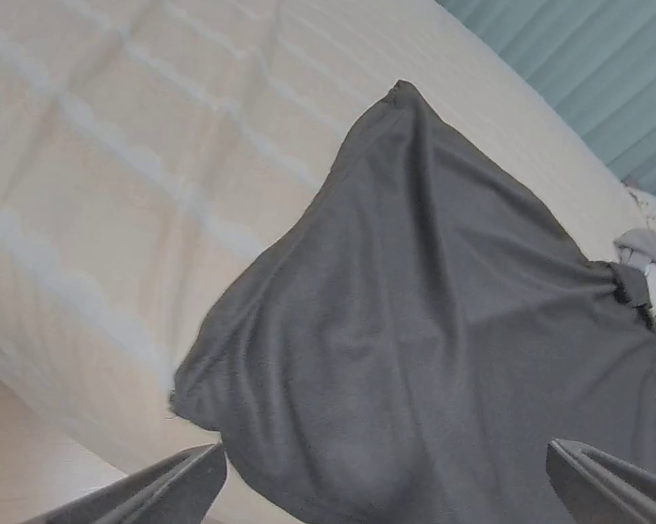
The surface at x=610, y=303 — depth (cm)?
38.7 centimeters
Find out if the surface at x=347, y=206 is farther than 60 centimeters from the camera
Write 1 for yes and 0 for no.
0
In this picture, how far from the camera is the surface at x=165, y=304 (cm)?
15.5 centimeters
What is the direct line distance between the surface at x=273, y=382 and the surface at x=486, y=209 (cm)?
27.4 centimeters
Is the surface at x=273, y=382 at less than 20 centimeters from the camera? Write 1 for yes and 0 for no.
1
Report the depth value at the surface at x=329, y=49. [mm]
365 millimeters
